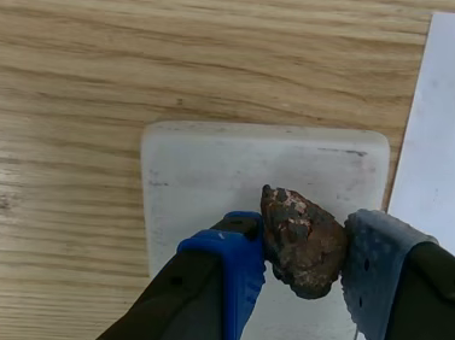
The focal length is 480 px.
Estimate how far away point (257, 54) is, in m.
0.12
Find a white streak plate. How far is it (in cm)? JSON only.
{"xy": [237, 179], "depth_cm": 11.7}
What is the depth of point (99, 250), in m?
0.14
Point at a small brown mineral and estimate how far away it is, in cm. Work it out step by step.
Location: (302, 242)
Endpoints: (263, 221), (339, 272)
Size in pixels = sqrt((339 - 263)^2 + (272 - 221)^2) = 92 px
Real size ≈ 2.5 cm
Distance = focal length * real size / size in pixels = 480 * 2.5 / 92 = 13.0 cm
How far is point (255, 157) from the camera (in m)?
0.12
